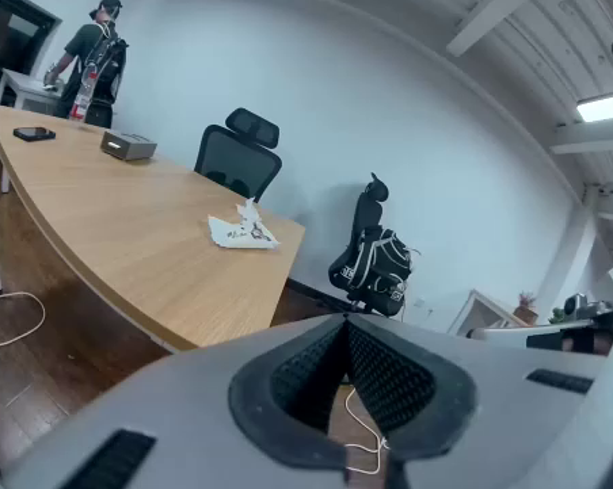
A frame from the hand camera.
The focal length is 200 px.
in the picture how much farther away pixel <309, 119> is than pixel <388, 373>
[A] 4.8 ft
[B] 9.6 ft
[A] 4.8 ft
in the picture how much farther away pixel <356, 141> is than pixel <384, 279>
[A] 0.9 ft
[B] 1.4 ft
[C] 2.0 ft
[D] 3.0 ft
[A] 0.9 ft
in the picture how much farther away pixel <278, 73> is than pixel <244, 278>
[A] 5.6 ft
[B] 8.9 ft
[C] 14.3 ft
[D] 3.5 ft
[D] 3.5 ft
